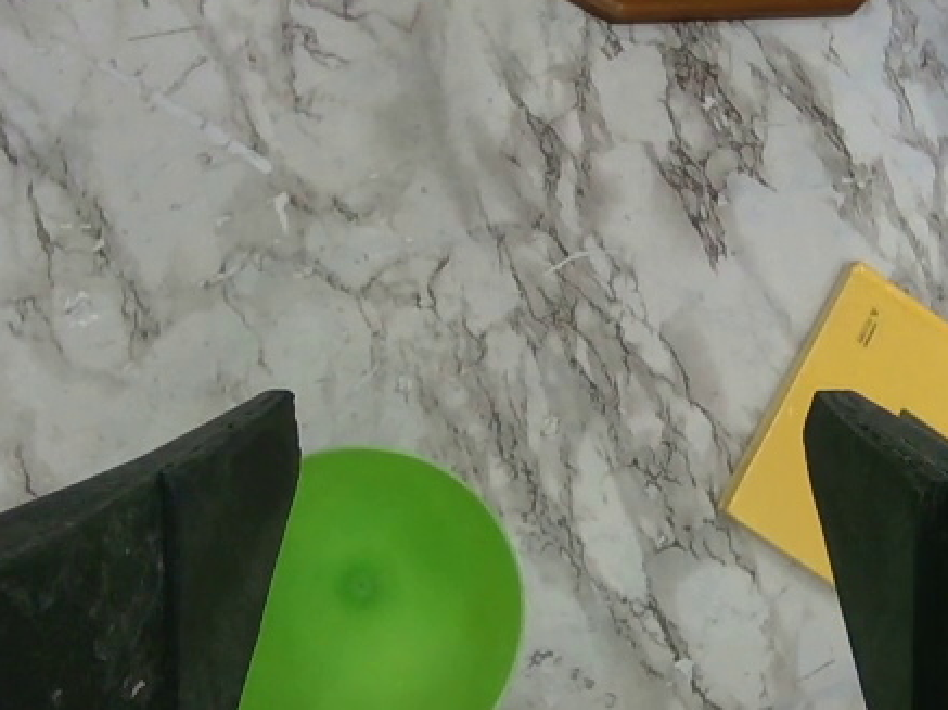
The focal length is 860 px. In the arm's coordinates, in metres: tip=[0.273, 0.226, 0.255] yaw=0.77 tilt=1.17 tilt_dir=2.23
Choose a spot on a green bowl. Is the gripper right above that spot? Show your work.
Green bowl: pixel (361, 645)
Going straight down, the gripper lands at: (432, 488)
Gap right in the picture ≈ -0.029 m
Gap up in the picture ≈ -0.056 m
Picture right, in the arm's axes = (cos(yaw), sin(yaw)) = (cos(0.77), sin(0.77)) = (0.718, 0.696)
Picture up, in the arm's axes = (-sin(yaw), cos(yaw)) = (-0.696, 0.718)
Move = gap right * picture right + gap up * picture up = -0.029 * (0.718, 0.696) + (-0.056) * (-0.696, 0.718) = (0.018, -0.060) m
Target = tip + move = (0.273, 0.226) + (0.018, -0.060) = (0.291, 0.166) m
Length of the move = sqrt(0.018^2 + (-0.060)^2) = 0.063 m
Lined up (within 0.02 m)? 0.063 >= 0.02, so no
